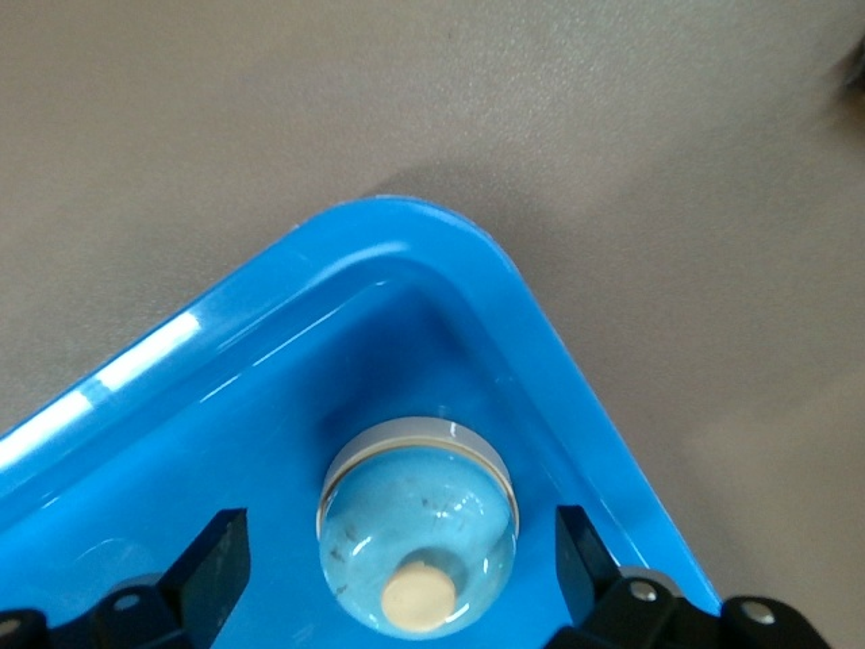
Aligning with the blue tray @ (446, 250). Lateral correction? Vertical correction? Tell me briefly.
Move 1.3 cm right and 8.2 cm up.

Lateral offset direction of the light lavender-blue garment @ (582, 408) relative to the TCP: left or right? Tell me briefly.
The camera can't see the light lavender-blue garment from here.

